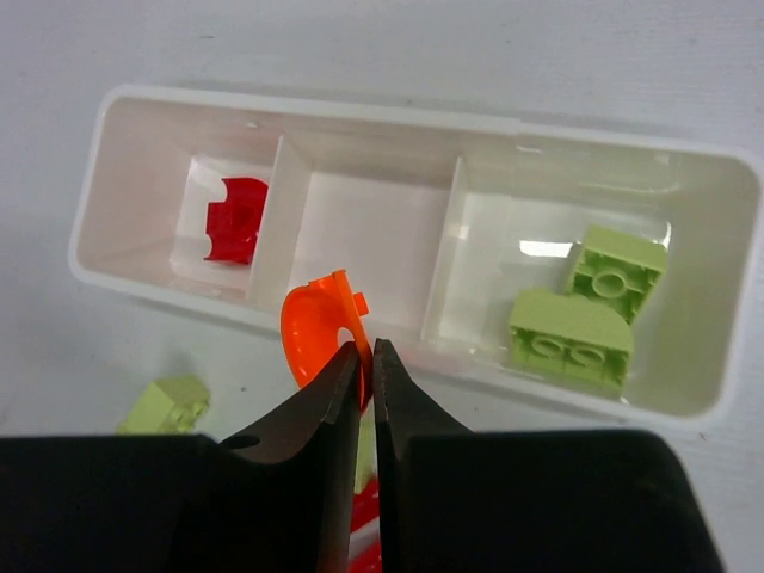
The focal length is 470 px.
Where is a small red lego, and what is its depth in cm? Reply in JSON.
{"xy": [234, 217], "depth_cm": 24.8}
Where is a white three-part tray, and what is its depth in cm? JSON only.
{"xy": [462, 250], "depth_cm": 23.6}
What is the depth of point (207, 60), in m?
0.288
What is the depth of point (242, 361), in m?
0.269
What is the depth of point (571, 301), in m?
0.191
